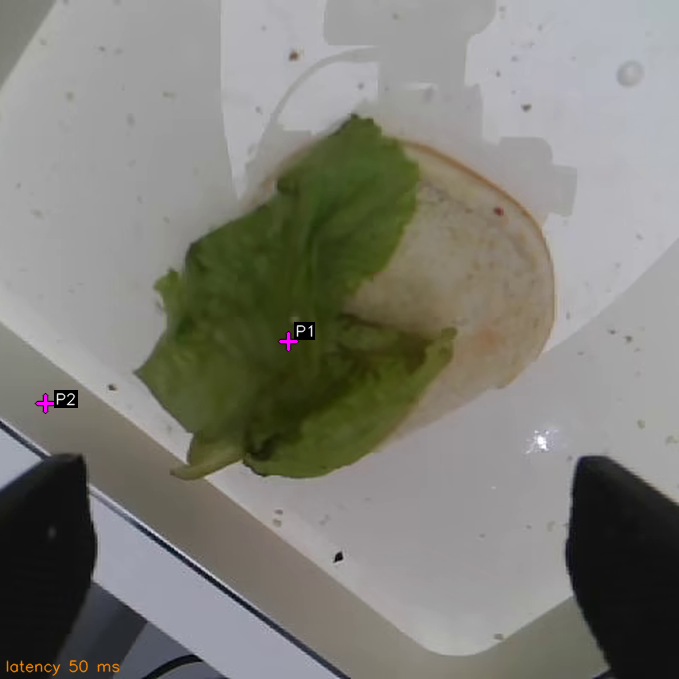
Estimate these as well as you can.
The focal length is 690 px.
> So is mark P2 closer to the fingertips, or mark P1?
mark P1
